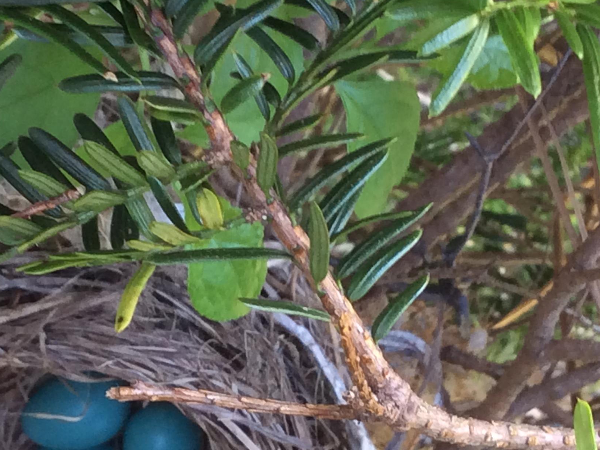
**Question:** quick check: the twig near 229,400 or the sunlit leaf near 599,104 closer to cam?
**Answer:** The sunlit leaf.

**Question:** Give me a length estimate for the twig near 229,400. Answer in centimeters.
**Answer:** About 5.1 centimeters.

